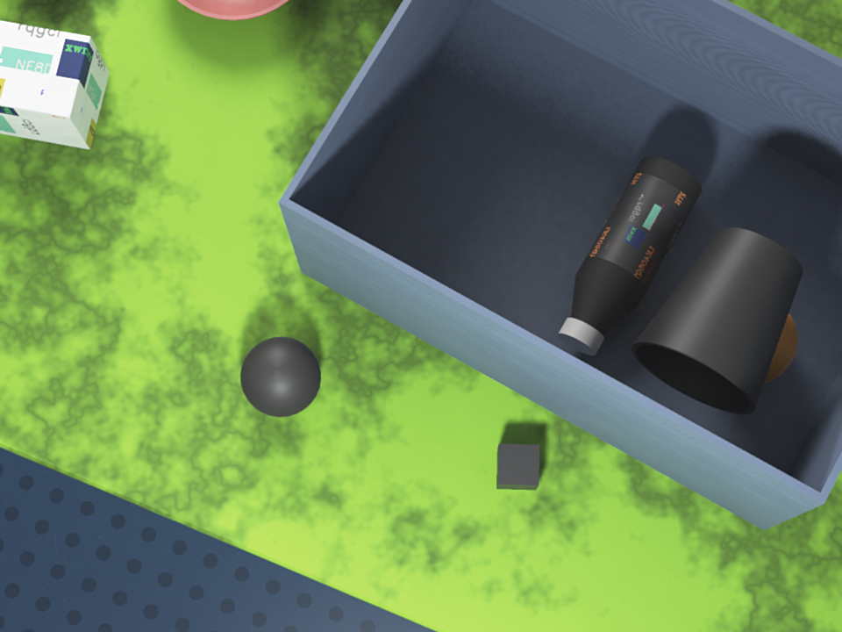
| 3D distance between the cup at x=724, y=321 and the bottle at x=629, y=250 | 12.3 centimeters |
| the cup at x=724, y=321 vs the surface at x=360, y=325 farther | the surface at x=360, y=325 |
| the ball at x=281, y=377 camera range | 104.2 centimeters |
